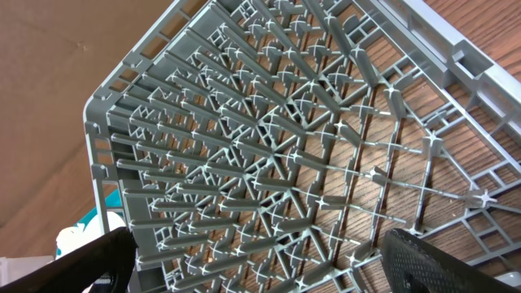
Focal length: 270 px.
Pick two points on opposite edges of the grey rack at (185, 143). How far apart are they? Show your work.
Actual size ~ 56.5 cm
Edge pixels: (87, 146), (503, 146)
Size in the image = 503 - 87 = 416 px
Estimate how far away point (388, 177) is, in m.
0.288
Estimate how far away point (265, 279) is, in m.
0.336
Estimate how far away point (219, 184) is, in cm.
39.8
